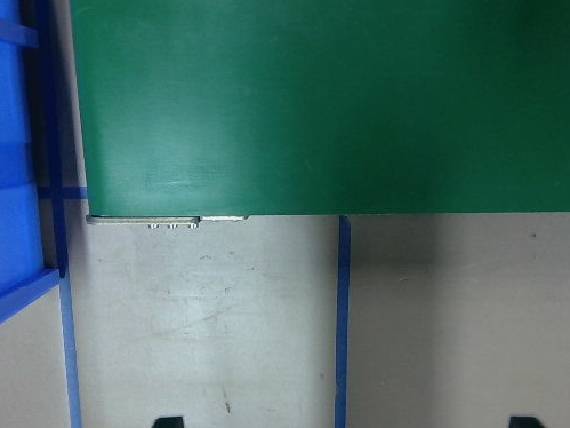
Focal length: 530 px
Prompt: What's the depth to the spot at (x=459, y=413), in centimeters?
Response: 46.7

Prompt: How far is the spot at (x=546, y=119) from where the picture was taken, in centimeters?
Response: 35.9

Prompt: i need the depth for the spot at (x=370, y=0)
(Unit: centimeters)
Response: 35.3

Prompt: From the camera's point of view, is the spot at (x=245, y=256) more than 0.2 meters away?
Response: Yes

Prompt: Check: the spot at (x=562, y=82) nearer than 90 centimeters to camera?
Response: Yes

